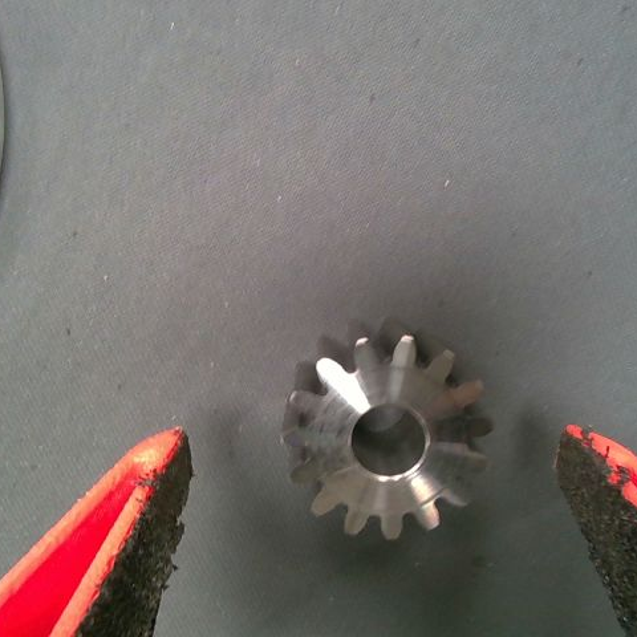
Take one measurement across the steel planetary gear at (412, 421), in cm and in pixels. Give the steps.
Physical size: about 4.3 cm
Opposite edges: (301, 482), (480, 385)
Size in the image = sqrt((480 - 301)^2 + (482 - 385)^2) = 204 px
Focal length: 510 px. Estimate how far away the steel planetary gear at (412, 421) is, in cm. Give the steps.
Distance from the camera = focal length * physical size / size in the image = 510 * 4.3 / 204 = 10.8 cm
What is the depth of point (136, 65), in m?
0.11
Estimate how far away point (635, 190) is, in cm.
11.8
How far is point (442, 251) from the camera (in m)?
0.12
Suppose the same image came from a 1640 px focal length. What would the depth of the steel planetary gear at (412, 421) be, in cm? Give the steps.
Distance from the camera = focal length * physical size / size in the image = 1640 * 4.3 / 204 = 34.6 cm
